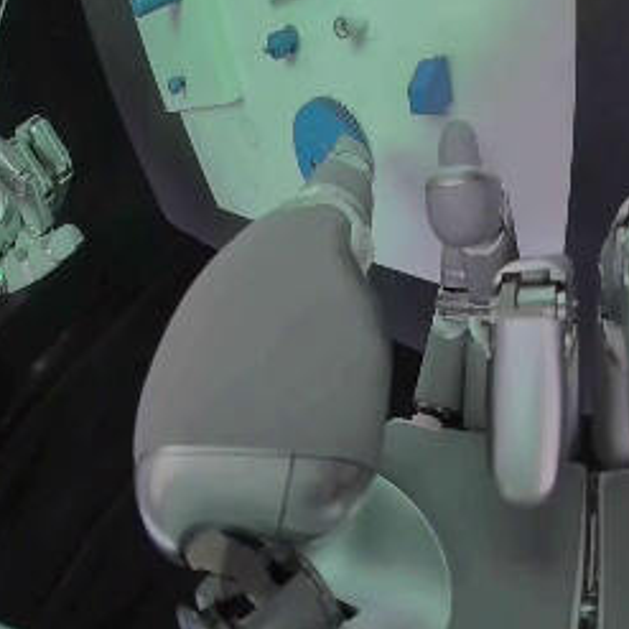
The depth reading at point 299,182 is 27 cm.
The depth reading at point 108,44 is 45 cm.
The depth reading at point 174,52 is 28 cm.
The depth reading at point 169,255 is 103 cm.
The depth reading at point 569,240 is 14 cm.
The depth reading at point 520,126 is 13 cm.
